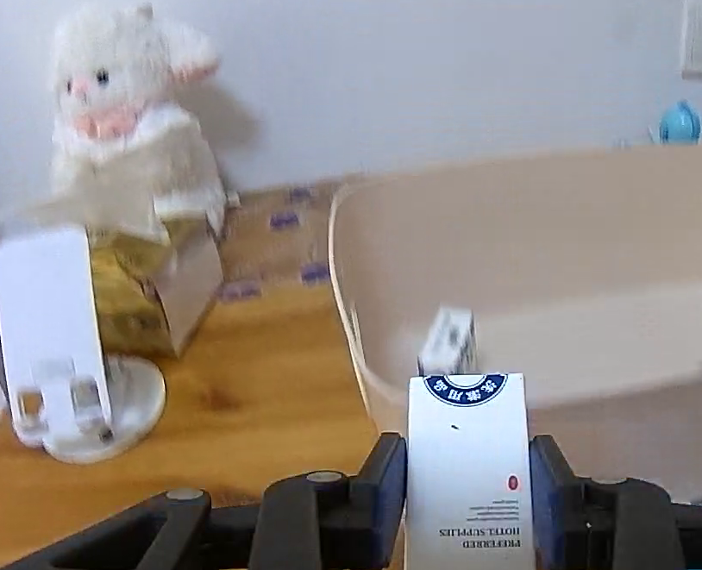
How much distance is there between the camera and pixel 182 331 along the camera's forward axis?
0.444 meters

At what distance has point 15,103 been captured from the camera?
0.576m

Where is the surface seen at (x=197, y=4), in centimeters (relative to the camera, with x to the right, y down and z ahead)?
(-15.1, -25.8, 55.1)

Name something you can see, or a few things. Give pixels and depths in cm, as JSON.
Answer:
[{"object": "beige tub", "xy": [606, 285], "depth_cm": 41.6}, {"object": "white plush lamb", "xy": [123, 113], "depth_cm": 49.0}, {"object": "white box", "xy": [470, 492], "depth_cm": 13.1}, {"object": "tissue box", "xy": [158, 285], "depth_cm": 41.7}]

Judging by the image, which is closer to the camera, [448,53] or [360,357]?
[360,357]

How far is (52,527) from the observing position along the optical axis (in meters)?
0.322

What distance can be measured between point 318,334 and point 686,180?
0.271 meters

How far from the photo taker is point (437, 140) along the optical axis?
646mm

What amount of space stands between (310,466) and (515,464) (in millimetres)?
227

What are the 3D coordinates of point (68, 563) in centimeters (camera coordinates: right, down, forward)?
(-4.2, 3.9, 8.0)

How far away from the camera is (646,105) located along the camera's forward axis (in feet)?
2.096

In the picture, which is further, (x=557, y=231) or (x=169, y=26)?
(x=169, y=26)

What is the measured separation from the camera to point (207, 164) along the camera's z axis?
56.9 centimetres

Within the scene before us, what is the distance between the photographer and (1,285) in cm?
34.2

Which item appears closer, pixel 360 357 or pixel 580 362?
pixel 360 357

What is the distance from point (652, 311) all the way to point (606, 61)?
331mm

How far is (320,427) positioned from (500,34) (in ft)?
1.408

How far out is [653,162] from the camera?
376 mm
